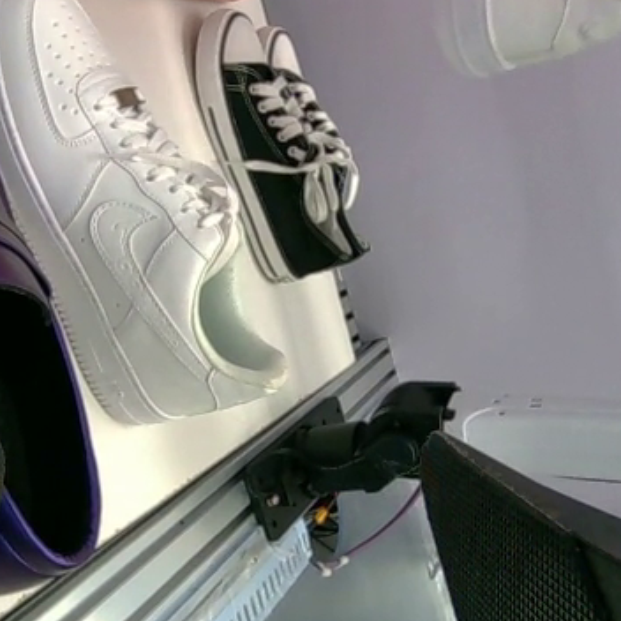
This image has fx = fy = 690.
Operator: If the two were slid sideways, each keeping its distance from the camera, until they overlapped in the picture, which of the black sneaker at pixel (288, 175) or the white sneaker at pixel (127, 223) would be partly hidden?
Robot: The black sneaker
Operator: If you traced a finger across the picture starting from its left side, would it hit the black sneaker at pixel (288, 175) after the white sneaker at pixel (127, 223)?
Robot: Yes
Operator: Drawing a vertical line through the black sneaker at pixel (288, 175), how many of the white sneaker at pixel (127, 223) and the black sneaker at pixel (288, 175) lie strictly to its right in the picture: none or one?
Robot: None
